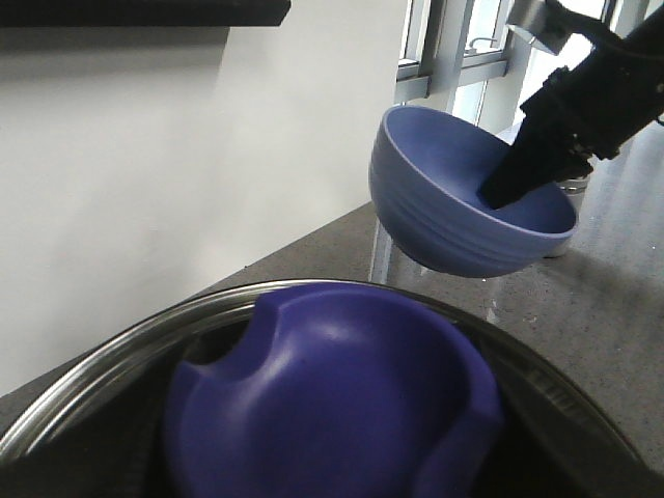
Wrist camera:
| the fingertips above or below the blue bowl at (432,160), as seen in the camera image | Below. |
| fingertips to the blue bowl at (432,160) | 12.0 inches. |
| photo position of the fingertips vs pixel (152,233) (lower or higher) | Lower. |
